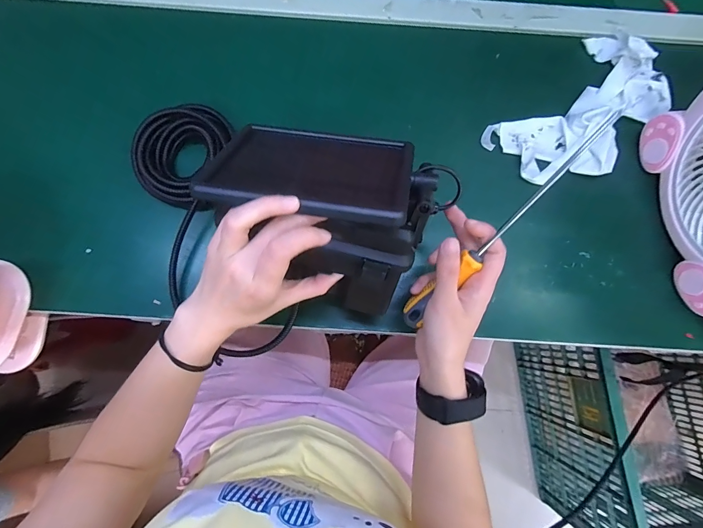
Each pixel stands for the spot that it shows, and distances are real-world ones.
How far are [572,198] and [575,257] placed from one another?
0.071 meters

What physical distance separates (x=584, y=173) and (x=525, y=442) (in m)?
0.878

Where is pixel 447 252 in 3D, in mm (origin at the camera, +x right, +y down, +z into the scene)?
(82, -10, 305)

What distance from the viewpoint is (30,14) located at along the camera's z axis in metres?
0.552

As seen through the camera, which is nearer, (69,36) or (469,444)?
(469,444)

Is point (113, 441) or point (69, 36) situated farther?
point (69, 36)

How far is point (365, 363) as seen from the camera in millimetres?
607

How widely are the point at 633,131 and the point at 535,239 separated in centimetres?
18.5

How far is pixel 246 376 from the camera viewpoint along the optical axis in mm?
529

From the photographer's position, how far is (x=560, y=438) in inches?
35.27

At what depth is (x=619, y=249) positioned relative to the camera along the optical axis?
1.376 ft

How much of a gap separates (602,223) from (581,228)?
0.026m

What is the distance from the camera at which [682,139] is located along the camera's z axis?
0.388 metres

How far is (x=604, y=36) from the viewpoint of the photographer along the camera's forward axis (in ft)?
1.511

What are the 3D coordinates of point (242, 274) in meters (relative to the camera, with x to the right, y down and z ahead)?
(-0.081, 0.008, 0.263)

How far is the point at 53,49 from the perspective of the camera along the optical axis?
62.0 cm

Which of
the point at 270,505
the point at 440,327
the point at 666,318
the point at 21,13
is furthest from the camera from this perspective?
the point at 21,13

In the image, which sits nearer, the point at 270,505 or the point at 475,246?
the point at 270,505

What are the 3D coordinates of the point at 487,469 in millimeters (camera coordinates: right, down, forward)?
(386, 585, 1015)

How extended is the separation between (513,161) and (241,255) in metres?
0.350

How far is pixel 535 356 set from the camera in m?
0.980

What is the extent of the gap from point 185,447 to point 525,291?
1.616 feet

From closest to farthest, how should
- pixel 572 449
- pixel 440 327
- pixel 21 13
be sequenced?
pixel 440 327 < pixel 21 13 < pixel 572 449
